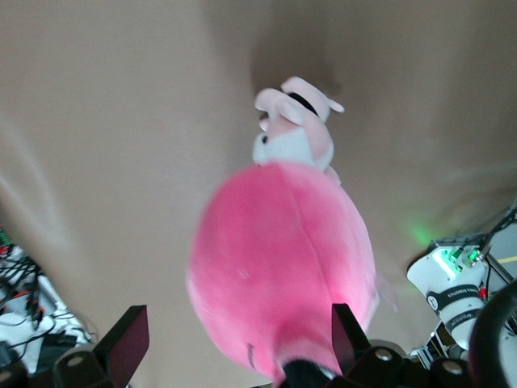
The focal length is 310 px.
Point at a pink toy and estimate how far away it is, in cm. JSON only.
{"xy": [283, 250], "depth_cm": 21.0}
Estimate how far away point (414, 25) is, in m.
0.497
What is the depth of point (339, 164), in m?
0.644
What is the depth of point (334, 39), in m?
0.489
